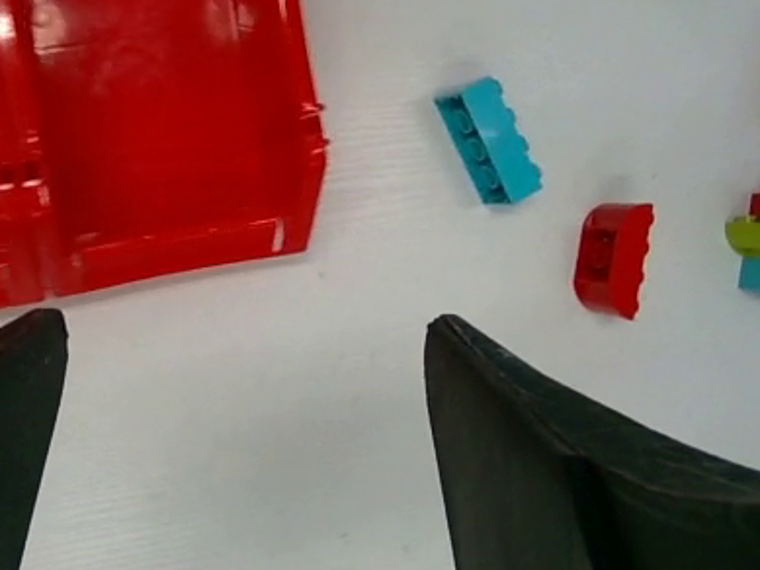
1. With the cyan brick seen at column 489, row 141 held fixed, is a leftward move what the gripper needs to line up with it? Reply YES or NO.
NO
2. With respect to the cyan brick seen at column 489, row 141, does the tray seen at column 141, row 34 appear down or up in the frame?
up
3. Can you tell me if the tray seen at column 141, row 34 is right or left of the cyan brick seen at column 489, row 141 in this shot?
left
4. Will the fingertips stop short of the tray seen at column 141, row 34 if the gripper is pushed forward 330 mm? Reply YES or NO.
NO
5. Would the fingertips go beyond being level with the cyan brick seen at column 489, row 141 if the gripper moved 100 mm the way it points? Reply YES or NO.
NO
